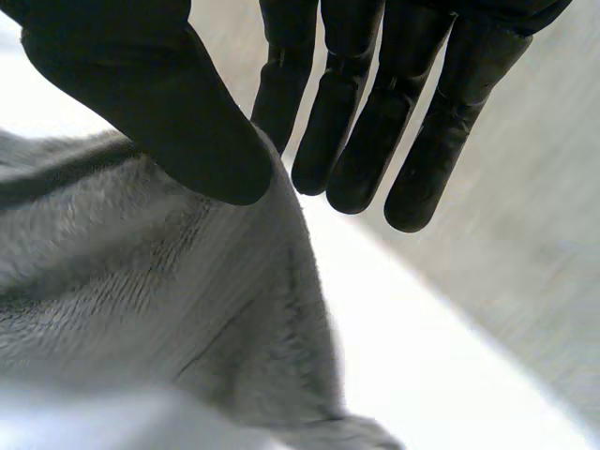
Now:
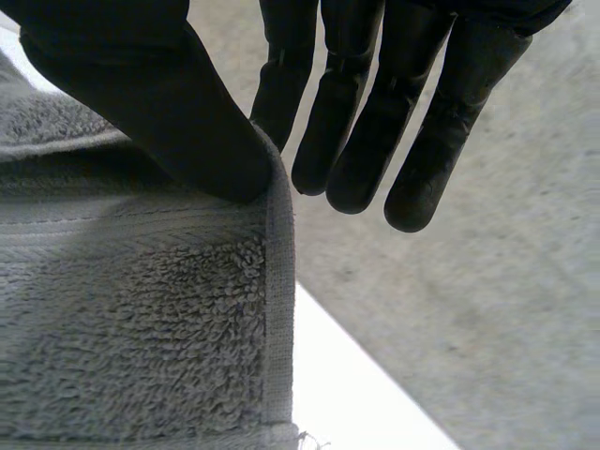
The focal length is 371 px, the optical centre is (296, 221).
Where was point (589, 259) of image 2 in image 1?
out of view
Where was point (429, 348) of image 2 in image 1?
[522, 263]
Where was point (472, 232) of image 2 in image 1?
[571, 131]
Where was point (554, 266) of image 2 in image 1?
out of view
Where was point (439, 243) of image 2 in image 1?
[530, 147]
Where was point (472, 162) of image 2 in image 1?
[572, 47]
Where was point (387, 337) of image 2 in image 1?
[473, 256]
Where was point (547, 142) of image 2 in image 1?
out of view
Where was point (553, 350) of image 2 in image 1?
out of view
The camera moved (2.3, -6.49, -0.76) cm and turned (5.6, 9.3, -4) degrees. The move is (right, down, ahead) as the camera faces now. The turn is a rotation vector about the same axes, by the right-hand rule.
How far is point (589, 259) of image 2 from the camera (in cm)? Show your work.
In image 1: out of view, so can't triangulate
Depth ≈ 51.1 cm
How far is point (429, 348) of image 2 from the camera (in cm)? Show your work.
In image 1: (522, 263)
Lens distortion: small
Corrected for the turn = (522, 263) rotated by (-5.6, -9.3, 4) degrees = (445, 308)
Disparity in y = 308 - 348 = -40 px
Pixels from centre = 308 - 221 = 87 px
Depth = (focal length · move down - pixels from centre · move ahead) / disparity = (371 · (-6.49) - 87 · (-0.76)) / (-40) = (-2407.79 - (-66.12)) / (-40) = -2341.67 / (-40) = 58.5 cm
